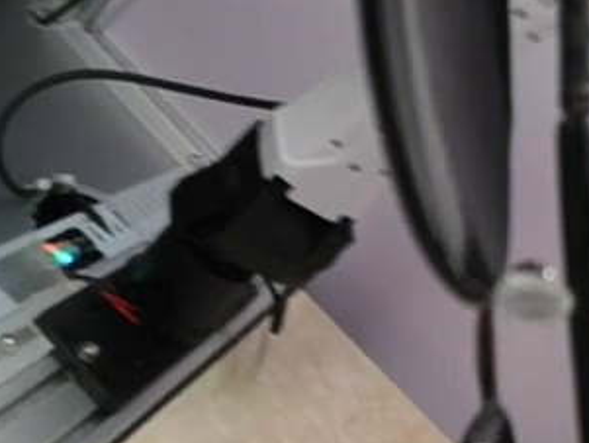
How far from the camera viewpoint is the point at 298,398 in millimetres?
677

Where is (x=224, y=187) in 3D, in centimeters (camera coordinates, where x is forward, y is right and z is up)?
(54.7, -3.9, 1.9)

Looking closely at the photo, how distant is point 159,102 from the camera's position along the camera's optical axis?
2.712 ft

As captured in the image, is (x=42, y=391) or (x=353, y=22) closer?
(x=42, y=391)

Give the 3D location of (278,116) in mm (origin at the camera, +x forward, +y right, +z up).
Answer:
(537, -9, 56)

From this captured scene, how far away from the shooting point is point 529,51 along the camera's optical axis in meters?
0.696

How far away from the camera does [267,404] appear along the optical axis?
649 mm

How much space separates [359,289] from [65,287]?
0.290m

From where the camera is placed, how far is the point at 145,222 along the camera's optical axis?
2.305 feet

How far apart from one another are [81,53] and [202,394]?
0.330 meters

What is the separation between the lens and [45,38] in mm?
781

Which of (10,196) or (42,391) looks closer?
(42,391)

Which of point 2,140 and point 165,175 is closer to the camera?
point 2,140

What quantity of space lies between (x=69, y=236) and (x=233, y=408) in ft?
0.494

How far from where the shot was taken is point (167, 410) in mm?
580

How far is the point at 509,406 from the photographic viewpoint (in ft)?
2.591

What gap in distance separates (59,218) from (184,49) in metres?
0.245
